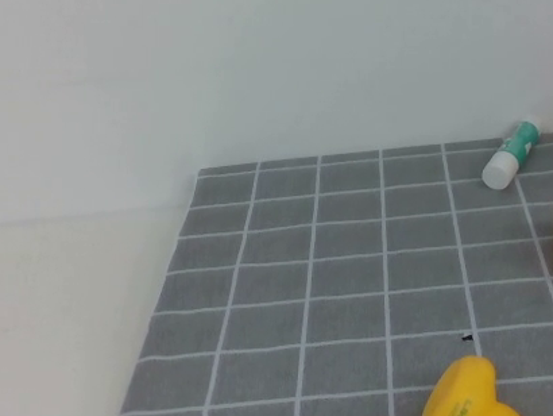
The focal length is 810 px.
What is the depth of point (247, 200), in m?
0.623
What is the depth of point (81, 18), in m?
0.617
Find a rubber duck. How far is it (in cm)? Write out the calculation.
Location: (472, 412)
Opposite edges: (425, 406), (510, 406)
Span in pixels = 510 - 425 = 85 px
Actual span ≈ 4.0 cm
Depth = focal length × actual span / span in pixels = 810 × 4.0 / 85 = 38.1 cm
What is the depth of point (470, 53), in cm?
62.5
